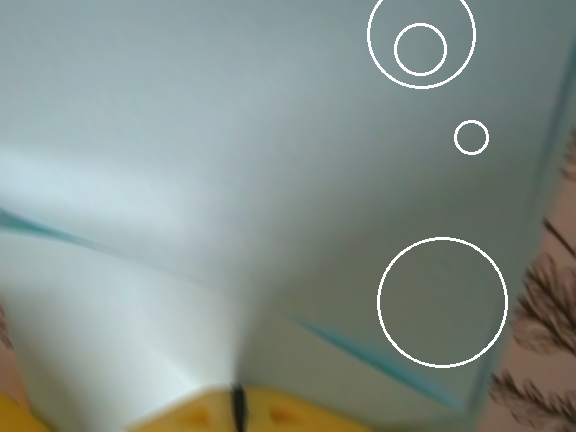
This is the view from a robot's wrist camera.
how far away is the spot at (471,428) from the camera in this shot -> 0.074 m
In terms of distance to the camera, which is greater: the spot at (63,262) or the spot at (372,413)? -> the spot at (63,262)
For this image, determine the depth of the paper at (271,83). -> 0.066 m
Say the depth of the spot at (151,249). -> 0.088 m
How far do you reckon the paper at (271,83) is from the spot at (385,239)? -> 0.023 m
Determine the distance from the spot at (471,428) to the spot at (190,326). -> 0.045 m
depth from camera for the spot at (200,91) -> 0.071 m
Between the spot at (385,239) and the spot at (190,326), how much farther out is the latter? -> 0.024 m
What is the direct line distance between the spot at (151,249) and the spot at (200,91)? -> 0.030 m
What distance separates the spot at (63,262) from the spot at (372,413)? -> 0.063 m
